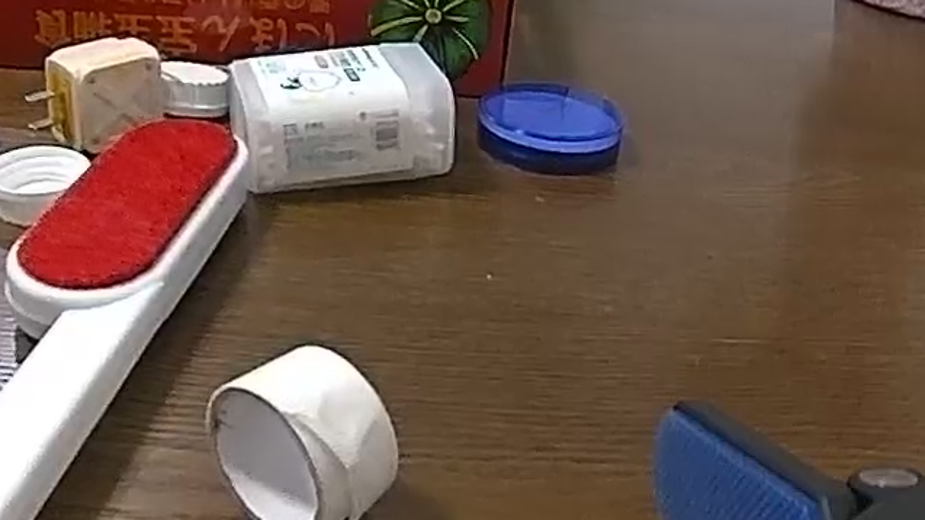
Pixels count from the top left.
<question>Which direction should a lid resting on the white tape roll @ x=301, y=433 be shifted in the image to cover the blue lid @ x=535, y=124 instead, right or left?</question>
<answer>Right</answer>
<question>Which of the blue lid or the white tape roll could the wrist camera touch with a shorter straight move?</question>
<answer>The white tape roll</answer>
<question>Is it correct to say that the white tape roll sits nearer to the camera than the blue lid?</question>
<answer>Yes</answer>
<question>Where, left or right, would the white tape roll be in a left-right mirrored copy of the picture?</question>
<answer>Right</answer>
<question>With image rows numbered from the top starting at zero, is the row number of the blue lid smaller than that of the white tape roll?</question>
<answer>Yes</answer>
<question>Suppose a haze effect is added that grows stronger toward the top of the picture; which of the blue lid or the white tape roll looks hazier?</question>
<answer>The blue lid</answer>
